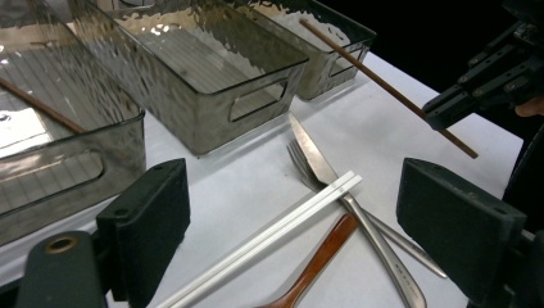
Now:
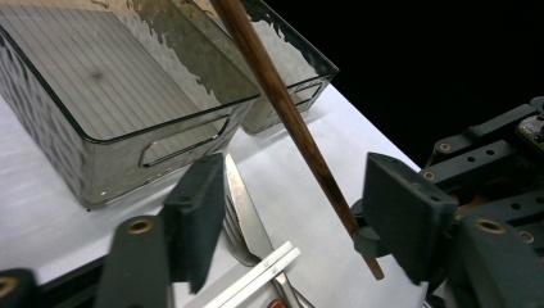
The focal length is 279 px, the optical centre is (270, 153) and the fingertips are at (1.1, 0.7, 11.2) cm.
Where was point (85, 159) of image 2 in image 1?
[196, 112]
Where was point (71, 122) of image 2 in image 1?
[187, 85]
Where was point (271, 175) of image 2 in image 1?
[328, 129]
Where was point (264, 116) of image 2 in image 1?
[315, 83]
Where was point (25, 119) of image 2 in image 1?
[149, 104]
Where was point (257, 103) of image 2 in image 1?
[307, 69]
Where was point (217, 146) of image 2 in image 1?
[280, 110]
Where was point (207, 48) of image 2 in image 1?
[261, 35]
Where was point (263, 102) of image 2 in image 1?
[312, 68]
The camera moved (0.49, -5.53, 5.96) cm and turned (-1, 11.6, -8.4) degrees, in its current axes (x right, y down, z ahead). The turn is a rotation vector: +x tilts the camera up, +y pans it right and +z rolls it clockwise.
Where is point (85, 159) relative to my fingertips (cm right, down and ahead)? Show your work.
Match in image 1: (196, 112)
Lens distortion: small
With the camera's turn undone = (196, 112) rotated by (1, -11.6, 8.4) degrees = (139, 88)
Shift in y = 88 - 159 = -71 px
Pixels from centre = 88 - 153 = -65 px
Depth = (focal length * move down - pixels from centre * move ahead) / shift = (279 * (-5.53) - (-65) * 5.96) / (-71) = (-1542.87 - (-387.4)) / (-71) = -1155.47 / (-71) = 16.3 cm
Right of the camera: about -11.0 cm
Down from the camera: about 0.4 cm
From the fingertips = (right, down, depth) - fingertips = (-11.0, 0.4, 16.3) - (1.1, 0.7, 11.2) = (-12.1, -0.3, 5.1) cm
If I closed now, would that point be between the fingertips? no
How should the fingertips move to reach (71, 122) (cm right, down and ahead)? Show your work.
Match in image 1: (187, 85)
Lens distortion: small
With the camera's turn undone = (187, 85) rotated by (1, -11.6, 8.4) degrees = (133, 57)
Shift in y = 57 - 122 = -65 px
Pixels from centre = 57 - 153 = -96 px
Depth = (focal length * move down - pixels from centre * move ahead) / shift = (279 * (-5.53) - (-96) * 5.96) / (-65) = (-1542.87 - (-572.16)) / (-65) = -970.71 / (-65) = 14.9 cm
Right of the camera: about -10.8 cm
Down from the camera: about -1.7 cm
From the fingertips = (right, down, depth) - fingertips = (-10.8, -1.7, 14.9) - (1.1, 0.7, 11.2) = (-11.9, -2.4, 3.7) cm
If I closed now, would that point be between the fingertips? no
